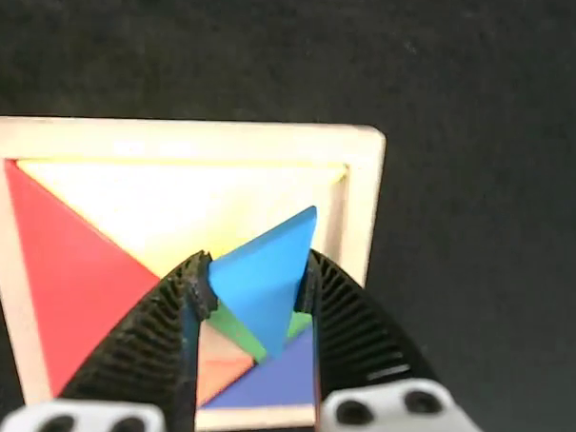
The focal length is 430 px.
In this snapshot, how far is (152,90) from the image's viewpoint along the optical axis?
127mm

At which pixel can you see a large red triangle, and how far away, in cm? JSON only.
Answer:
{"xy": [64, 272], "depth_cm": 14.3}

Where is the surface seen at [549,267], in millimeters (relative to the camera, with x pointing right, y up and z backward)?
(117, -23, -197)

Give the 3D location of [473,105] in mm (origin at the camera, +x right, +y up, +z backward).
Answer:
(65, 39, -153)

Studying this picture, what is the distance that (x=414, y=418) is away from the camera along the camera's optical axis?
0.075m

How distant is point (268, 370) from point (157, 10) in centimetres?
13.7

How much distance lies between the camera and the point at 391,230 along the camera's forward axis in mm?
170

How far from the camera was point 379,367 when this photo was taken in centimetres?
8.9

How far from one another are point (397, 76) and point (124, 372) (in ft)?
0.385

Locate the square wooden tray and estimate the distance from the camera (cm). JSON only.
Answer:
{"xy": [364, 205], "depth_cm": 15.6}

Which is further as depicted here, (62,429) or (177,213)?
(177,213)

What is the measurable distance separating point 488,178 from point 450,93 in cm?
4.0

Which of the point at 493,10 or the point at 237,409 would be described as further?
the point at 237,409

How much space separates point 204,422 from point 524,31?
0.191 m

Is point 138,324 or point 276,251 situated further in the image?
point 276,251

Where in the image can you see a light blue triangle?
(262, 282)

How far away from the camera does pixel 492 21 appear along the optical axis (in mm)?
143

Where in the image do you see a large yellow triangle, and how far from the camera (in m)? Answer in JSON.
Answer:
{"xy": [186, 210], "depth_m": 0.143}

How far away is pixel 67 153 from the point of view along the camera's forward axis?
0.129 meters

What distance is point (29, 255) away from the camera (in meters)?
0.138

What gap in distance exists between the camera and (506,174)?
0.558ft
